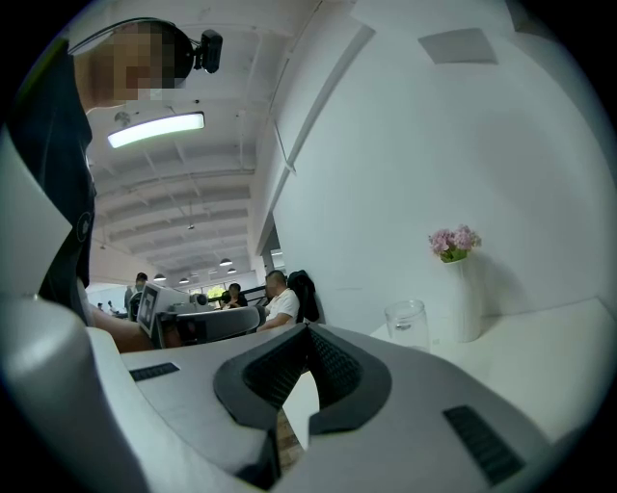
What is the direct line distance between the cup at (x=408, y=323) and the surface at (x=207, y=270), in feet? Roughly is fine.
20
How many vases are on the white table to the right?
One
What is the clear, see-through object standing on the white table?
A glass cup or jar
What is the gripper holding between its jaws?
Nothing
